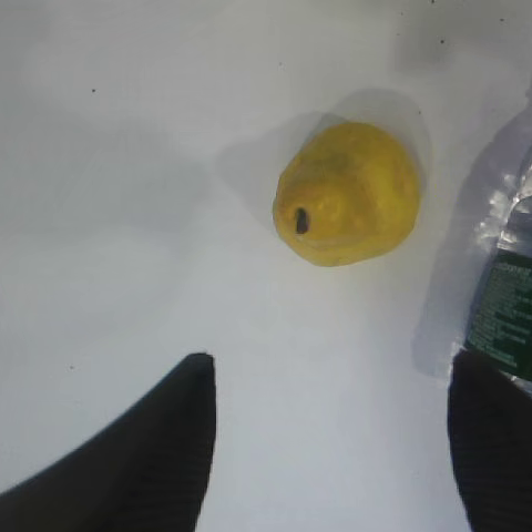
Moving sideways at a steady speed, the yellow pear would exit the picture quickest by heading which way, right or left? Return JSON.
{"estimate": "right"}
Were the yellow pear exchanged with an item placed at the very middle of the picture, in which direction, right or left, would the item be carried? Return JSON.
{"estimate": "right"}
